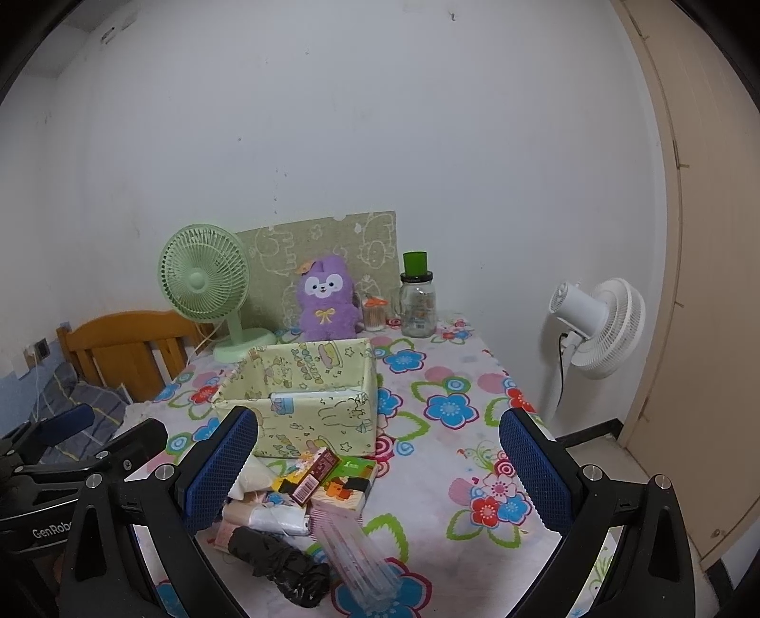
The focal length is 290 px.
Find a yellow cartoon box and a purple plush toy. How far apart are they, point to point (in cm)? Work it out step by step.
Yellow cartoon box: pixel (289, 402), depth ≈ 30.5 cm
Purple plush toy: pixel (326, 286), depth ≈ 66.3 cm
Difference in the image plane ≈ 17.6 cm
Depth difference = 66.3 − 30.5 = 35.8 cm
Straight-line distance = √(difference in the image plane² + depth difference²) = √(17.6² + 35.8²) = 39.9 cm
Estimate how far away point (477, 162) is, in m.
0.644
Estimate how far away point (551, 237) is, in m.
0.716
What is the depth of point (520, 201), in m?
0.681
